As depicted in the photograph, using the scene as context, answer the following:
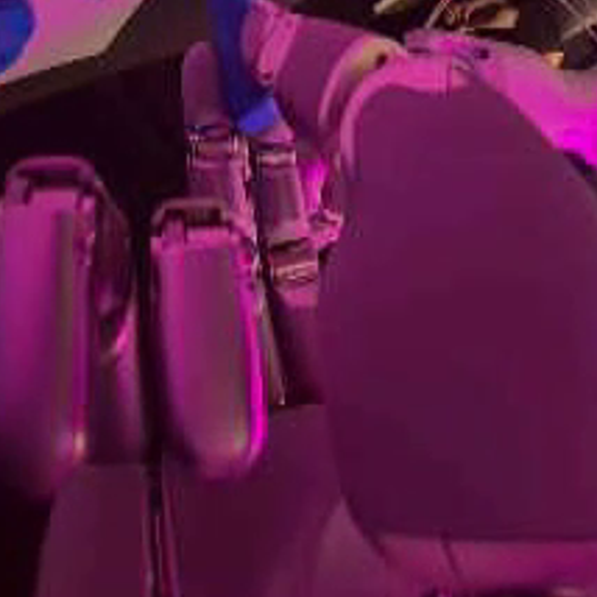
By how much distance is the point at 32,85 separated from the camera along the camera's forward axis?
29.0cm

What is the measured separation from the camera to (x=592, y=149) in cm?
35.6

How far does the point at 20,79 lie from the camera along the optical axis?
266 millimetres

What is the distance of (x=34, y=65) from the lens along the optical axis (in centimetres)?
26.0
